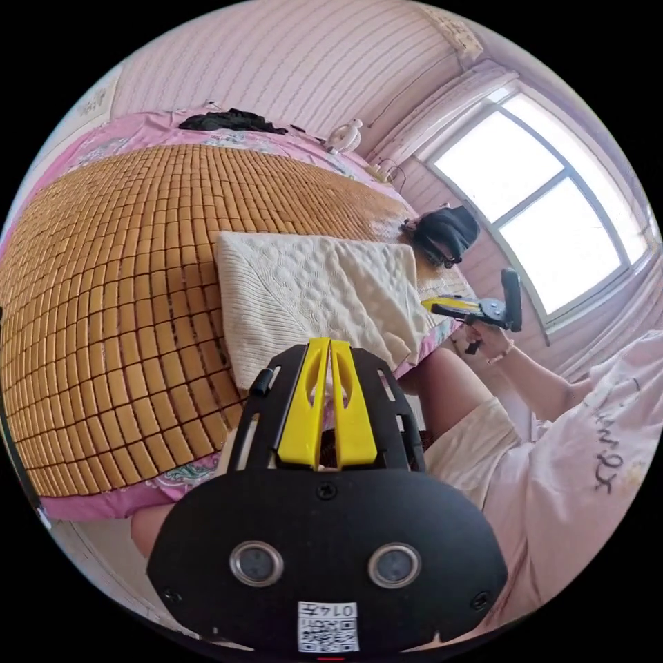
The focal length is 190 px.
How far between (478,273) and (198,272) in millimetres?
2114

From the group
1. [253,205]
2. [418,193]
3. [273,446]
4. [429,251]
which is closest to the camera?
[273,446]

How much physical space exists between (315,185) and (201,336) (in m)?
0.673

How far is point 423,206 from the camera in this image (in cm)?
167.0

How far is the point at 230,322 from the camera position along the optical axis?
0.221 meters

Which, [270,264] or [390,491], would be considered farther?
[270,264]

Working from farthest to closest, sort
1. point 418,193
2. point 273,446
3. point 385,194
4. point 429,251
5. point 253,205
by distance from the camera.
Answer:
point 418,193 > point 385,194 > point 429,251 > point 253,205 > point 273,446

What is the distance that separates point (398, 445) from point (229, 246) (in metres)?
0.307

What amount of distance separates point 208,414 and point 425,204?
2.384 m

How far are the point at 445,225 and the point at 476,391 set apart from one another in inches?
27.11

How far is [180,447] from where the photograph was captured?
153 millimetres

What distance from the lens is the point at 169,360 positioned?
0.182 meters

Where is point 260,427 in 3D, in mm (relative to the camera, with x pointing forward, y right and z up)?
(68, -28, -35)

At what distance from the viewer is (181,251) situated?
0.233m

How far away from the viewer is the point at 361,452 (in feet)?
0.200

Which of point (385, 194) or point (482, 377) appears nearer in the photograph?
point (385, 194)

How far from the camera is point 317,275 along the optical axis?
327 mm

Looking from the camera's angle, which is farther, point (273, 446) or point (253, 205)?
point (253, 205)

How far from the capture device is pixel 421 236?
2.450 feet

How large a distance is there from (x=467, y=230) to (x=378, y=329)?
2.700ft

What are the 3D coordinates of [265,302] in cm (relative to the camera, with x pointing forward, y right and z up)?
(25.1, -9.1, 4.9)

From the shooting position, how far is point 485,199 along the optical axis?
4.263 ft

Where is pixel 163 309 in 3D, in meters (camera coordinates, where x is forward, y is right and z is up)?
(0.195, -0.223, 0.037)
